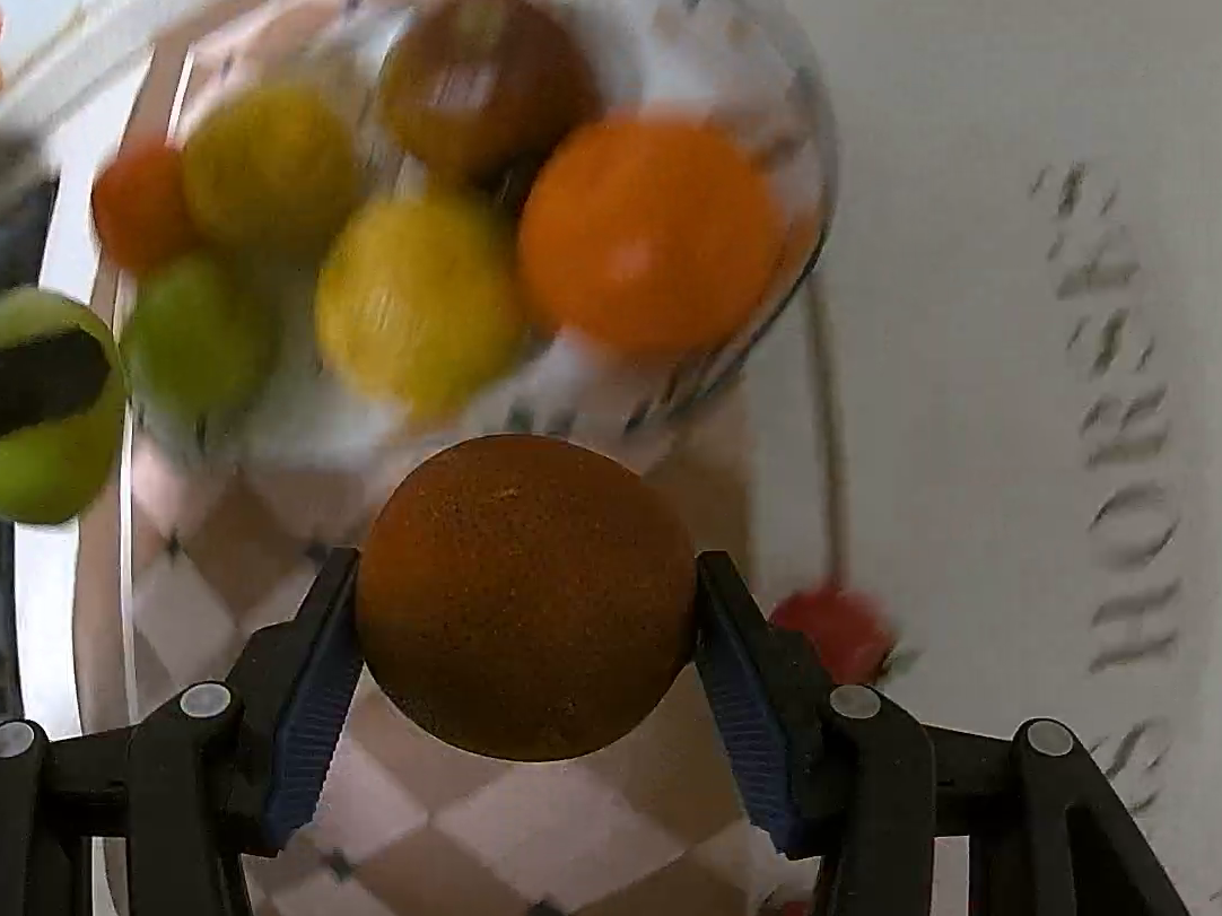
How far back from the lens is the red tomato seen at (848, 630)? In m, please. Use a full sentence. -> The z-distance from the camera to the red tomato seen at (848, 630) is 0.144 m.
Width across the dark orange-brown fruit seen at (522, 578), please. In m, please. Use a full sentence. -> For the dark orange-brown fruit seen at (522, 578), the width is 0.050 m.
Need to know the nearer one: the dark orange-brown fruit seen at (522, 578) or the orange seen at (647, 227). Use a full sentence. -> In this photo, of the dark orange-brown fruit seen at (522, 578) and the orange seen at (647, 227), the one closer to the camera is the dark orange-brown fruit.
